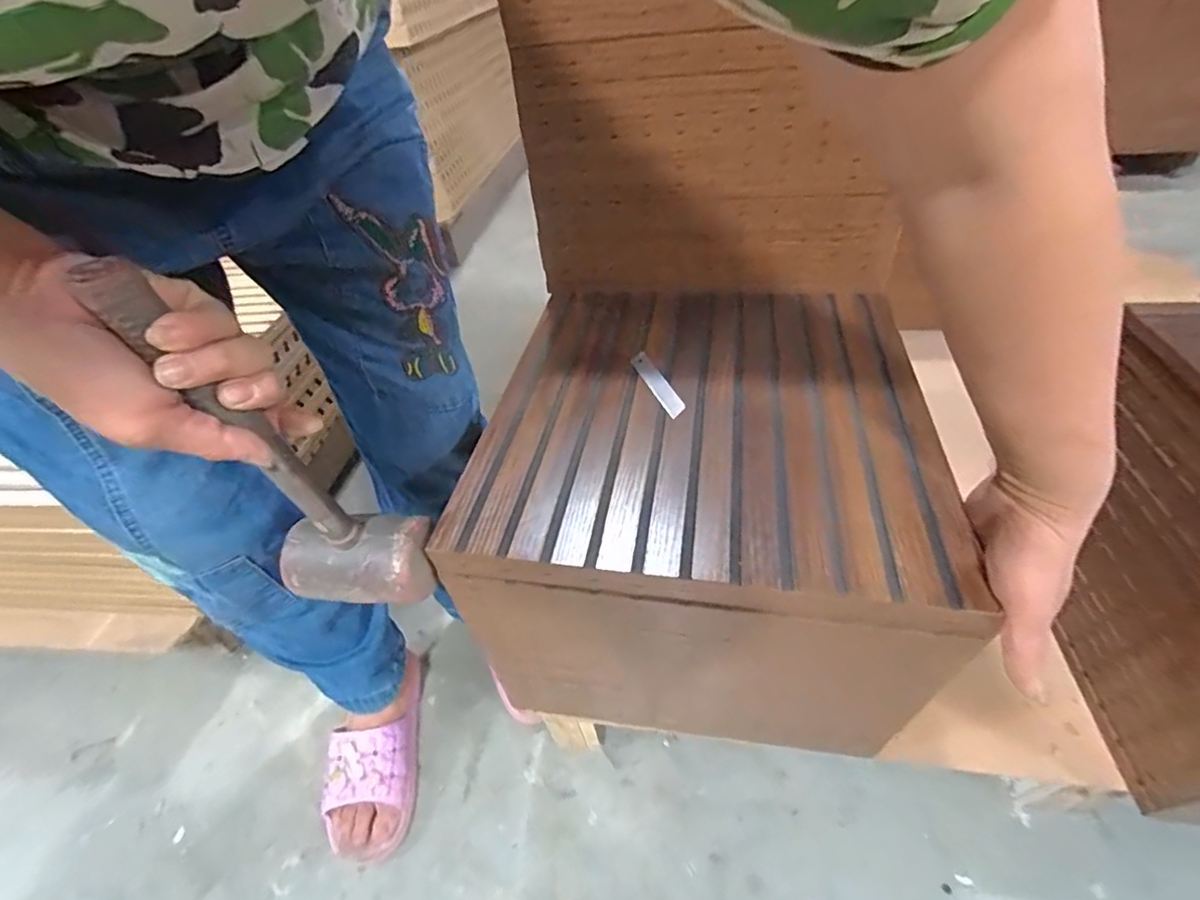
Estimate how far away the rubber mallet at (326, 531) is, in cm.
31.4
